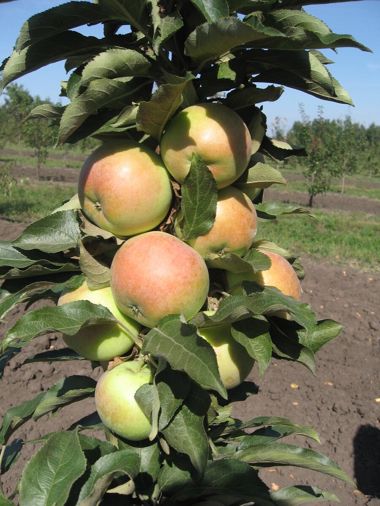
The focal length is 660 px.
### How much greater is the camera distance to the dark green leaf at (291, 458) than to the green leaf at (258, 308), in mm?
Approximately 85 millimetres

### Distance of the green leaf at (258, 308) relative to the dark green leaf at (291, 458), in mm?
Approximately 163 millimetres

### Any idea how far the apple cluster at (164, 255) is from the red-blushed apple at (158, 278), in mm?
Approximately 18 millimetres

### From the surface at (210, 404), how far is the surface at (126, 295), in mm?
Approximately 104 millimetres

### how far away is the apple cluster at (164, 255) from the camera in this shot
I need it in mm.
Approximately 497 millimetres

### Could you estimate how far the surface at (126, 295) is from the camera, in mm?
Approximately 498 millimetres

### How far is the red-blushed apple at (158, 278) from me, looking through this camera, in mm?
Approximately 491 millimetres

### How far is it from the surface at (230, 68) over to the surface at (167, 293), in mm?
Approximately 190 millimetres

